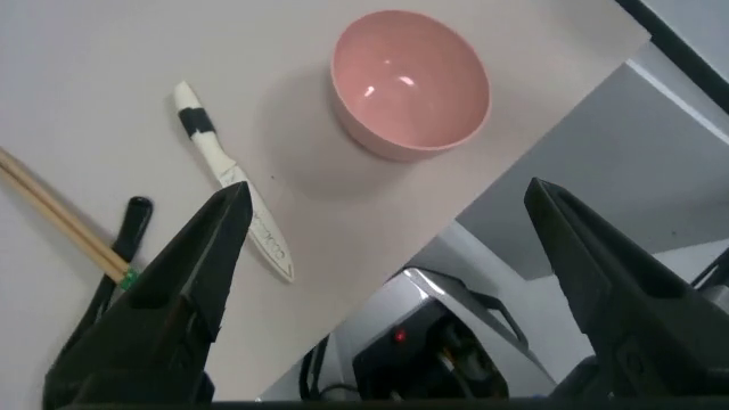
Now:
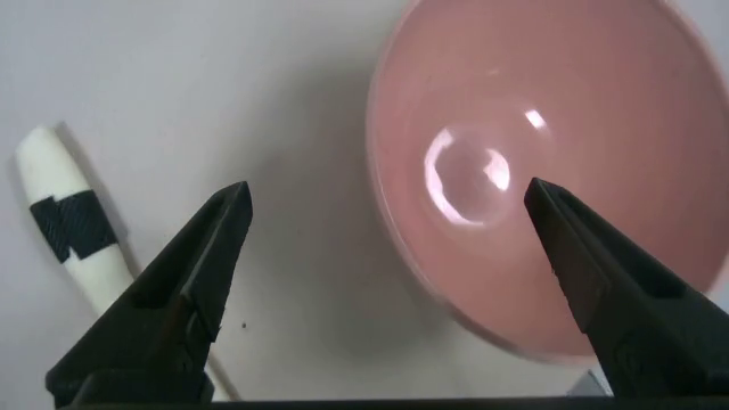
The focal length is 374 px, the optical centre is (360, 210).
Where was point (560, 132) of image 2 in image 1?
[421, 86]
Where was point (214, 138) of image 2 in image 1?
[256, 92]
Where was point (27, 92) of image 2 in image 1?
[172, 72]
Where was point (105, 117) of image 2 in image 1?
[206, 83]
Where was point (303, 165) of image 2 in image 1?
[299, 105]
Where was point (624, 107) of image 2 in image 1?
[445, 70]
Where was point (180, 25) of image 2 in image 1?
[239, 46]
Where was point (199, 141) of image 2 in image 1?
[249, 94]
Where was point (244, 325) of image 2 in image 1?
[272, 177]
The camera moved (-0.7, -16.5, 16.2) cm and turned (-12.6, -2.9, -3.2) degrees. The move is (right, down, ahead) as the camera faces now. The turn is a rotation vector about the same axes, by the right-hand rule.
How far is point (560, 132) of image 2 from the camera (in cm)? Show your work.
Match in image 1: (421, 86)
Lens distortion: small
With the camera's turn undone = (421, 86) rotated by (12.6, 2.9, 3.2) degrees = (458, -11)
Shift in y = -11 - 132 = -143 px
Pixels from centre = -11 - 210 = -221 px
Depth = (focal length · move down - pixels from centre · move ahead) / shift = (374 · (-16.5) - (-221) · 16.2) / (-143) = (-6171 - (-3580.2)) / (-143) = -2590.8 / (-143) = 18.1 cm
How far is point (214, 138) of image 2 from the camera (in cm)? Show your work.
Match in image 1: (256, 92)
Lens distortion: small
With the camera's turn undone = (256, 92) rotated by (12.6, 2.9, 3.2) degrees = (276, -10)
Shift in y = -10 - 138 = -148 px
Pixels from centre = -10 - 210 = -220 px
Depth = (focal length · move down - pixels from centre · move ahead) / shift = (374 · (-16.5) - (-220) · 16.2) / (-148) = (-6171 - (-3564)) / (-148) = -2607 / (-148) = 17.6 cm
